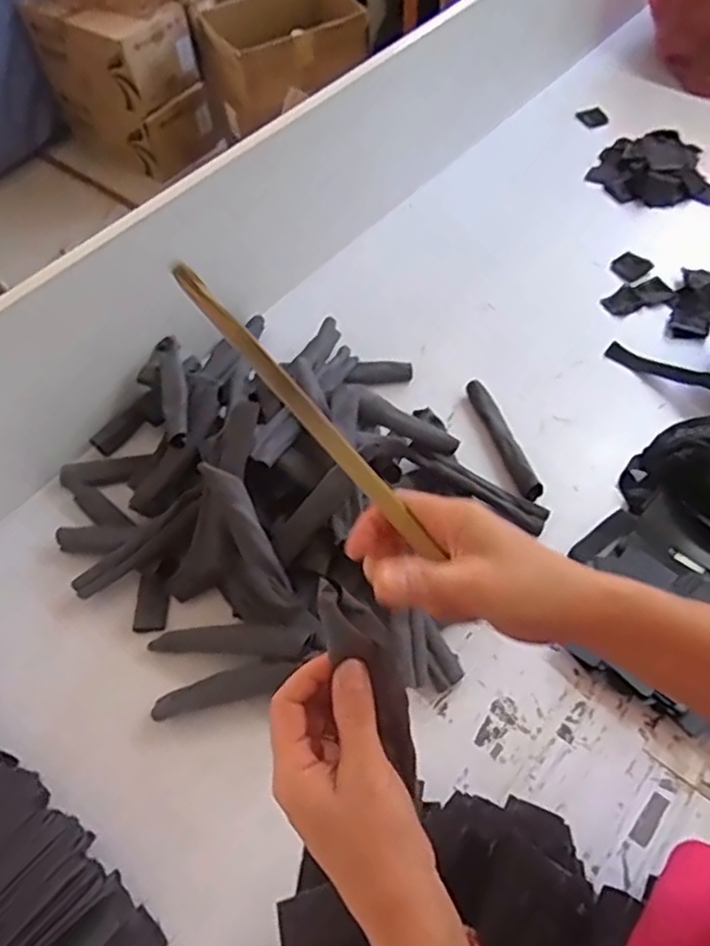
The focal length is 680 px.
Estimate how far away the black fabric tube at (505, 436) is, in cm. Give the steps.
Opposite edges: (469, 381), (537, 499)
True size ≈ 17.5 cm
Size in the image = √((537 − 469)² + (499 − 381)²) = 136 px
Depth = focal length × true size / size in the image = 680 × 17.5 / 136 = 87.5 cm
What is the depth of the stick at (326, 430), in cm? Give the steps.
Opposite edges: (175, 265), (440, 562)
True size ≈ 22.7 cm
Size in the image = √((440 − 175)² + (562 − 265)²) = 398 px
Depth = focal length × true size / size in the image = 680 × 22.7 / 398 = 38.8 cm
